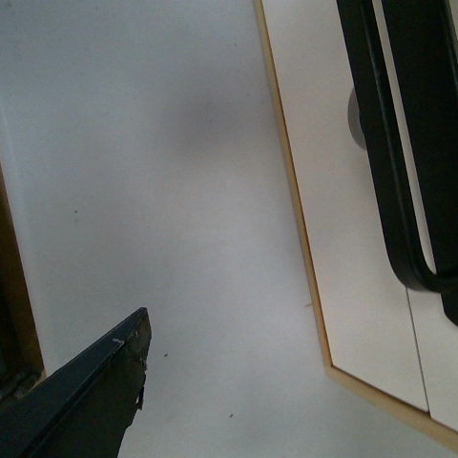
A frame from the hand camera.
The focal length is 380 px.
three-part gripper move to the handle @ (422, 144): 5 cm right / 2 cm up / 7 cm forward
